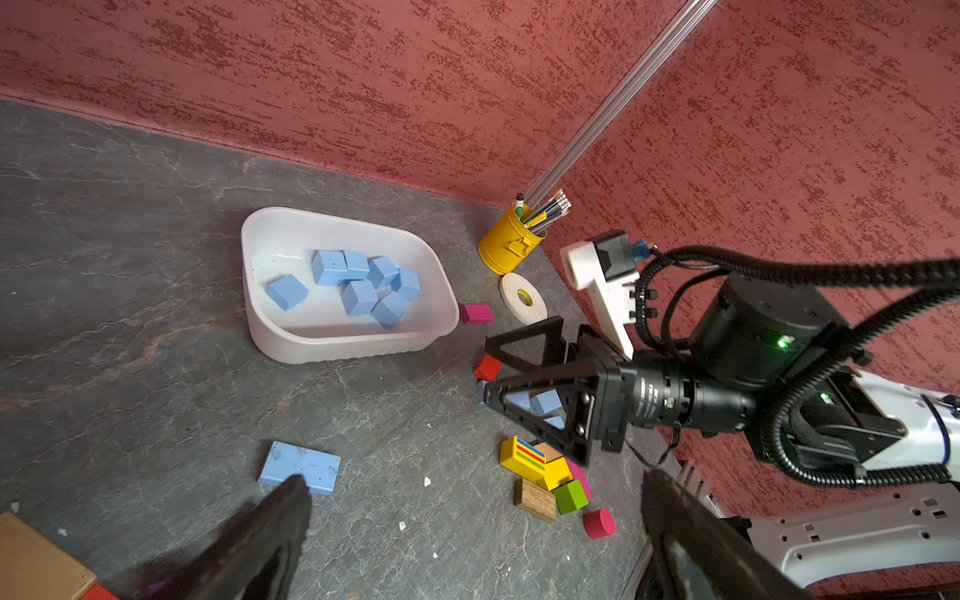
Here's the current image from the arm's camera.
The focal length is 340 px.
Compared with the blue block located at (288,459), does the blue cube located at (358,296) have more room between it and the photo's bottom edge?
=> Yes
If the photo were flipped upside down, which of the blue block located at (288,459) or the blue cube located at (358,296) would end up nearer the bottom edge?
=> The blue cube
If someone wants to set a spoon beside the blue cube located at (358,296) on the same side as the gripper, which side, right or left, in the camera's view should they use?
=> Right
